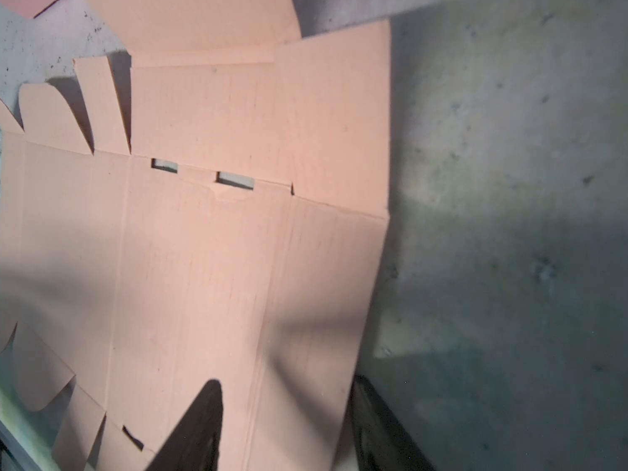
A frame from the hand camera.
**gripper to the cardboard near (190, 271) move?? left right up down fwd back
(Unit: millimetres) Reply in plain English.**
The move is 42 mm left, 12 mm up and 51 mm forward.

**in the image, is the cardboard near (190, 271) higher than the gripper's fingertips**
Yes.

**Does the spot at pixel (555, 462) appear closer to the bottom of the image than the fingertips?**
Yes.

